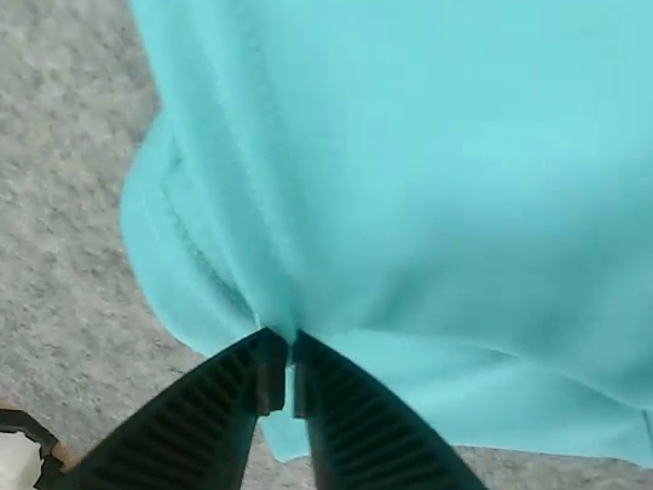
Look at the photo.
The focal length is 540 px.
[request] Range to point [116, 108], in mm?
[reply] 115mm from the camera.
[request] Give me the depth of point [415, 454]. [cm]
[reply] The camera is 9.1cm from point [415, 454].
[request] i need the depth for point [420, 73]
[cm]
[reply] Roughly 9.4cm.
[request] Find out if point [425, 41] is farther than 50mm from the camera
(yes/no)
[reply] Yes.
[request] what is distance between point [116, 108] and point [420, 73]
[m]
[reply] Estimated: 0.063m.
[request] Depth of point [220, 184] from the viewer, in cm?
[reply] 11.1cm, roughly.
